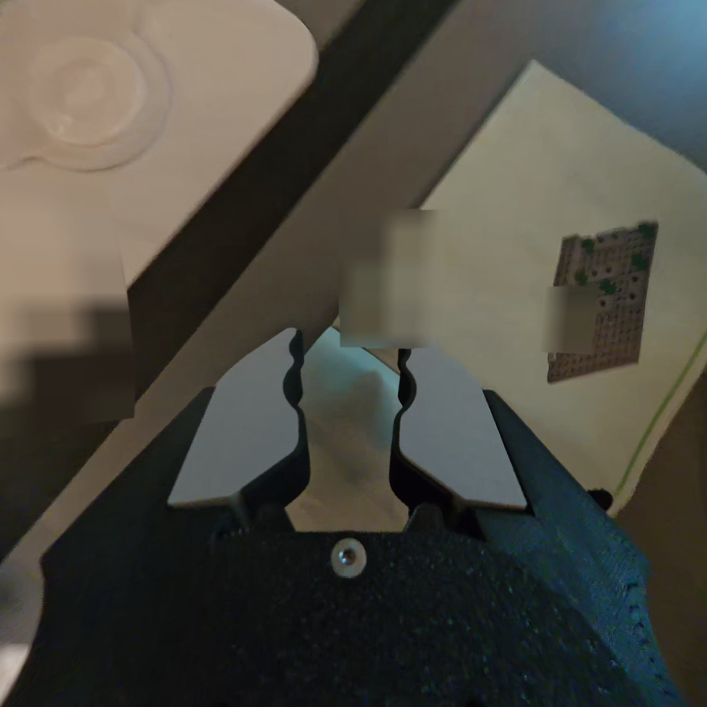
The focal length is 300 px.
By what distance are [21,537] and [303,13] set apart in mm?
332

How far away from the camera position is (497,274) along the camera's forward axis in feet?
0.545

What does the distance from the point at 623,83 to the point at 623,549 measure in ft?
0.848

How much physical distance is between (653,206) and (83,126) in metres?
0.321

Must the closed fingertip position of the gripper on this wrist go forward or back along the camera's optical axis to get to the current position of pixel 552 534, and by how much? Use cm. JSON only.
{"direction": "back", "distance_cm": 8.7}

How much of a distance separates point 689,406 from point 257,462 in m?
0.229

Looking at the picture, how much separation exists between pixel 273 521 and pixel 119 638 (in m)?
0.024

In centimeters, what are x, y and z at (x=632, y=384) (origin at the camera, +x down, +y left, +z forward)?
(1.7, -15.2, 16.2)

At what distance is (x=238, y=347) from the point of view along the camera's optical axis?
16.3 centimetres

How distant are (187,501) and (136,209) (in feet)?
0.569

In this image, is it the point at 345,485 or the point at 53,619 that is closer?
the point at 53,619

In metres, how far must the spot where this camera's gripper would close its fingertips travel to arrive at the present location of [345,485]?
0.081

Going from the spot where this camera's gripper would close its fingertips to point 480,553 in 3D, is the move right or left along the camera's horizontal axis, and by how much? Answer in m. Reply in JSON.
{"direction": "right", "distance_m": 0.023}

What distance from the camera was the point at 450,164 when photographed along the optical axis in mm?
173

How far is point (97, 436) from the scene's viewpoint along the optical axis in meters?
0.157

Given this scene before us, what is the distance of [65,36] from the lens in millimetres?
167

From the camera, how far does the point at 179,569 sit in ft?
0.157

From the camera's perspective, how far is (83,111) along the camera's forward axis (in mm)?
162

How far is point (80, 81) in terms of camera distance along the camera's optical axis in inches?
6.41

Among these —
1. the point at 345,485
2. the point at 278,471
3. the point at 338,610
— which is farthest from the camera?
the point at 345,485

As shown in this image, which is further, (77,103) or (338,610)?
(77,103)

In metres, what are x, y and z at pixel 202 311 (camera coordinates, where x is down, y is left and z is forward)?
(-0.023, 0.084, 0.164)

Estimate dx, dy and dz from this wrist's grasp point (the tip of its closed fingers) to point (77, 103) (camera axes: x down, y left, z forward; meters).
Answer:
(-0.127, 0.149, 0.018)

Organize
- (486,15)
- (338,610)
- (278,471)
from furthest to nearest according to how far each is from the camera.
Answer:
1. (486,15)
2. (278,471)
3. (338,610)

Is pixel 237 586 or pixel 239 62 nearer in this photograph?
pixel 237 586

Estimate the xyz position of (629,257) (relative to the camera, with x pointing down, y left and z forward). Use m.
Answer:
(-0.054, -0.156, 0.168)

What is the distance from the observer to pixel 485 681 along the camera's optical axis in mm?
38
